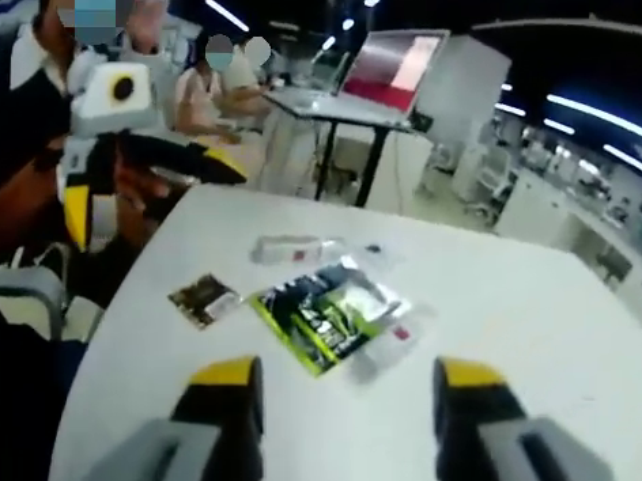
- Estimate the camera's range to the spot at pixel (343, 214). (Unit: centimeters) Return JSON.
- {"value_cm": 54.2}
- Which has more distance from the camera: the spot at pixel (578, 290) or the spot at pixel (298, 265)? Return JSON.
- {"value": "spot at pixel (578, 290)"}
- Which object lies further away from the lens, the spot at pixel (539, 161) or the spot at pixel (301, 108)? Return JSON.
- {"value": "spot at pixel (539, 161)"}
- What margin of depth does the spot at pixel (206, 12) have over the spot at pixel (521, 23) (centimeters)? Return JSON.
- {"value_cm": 191.4}
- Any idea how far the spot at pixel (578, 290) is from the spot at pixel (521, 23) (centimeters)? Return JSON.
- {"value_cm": 375.7}
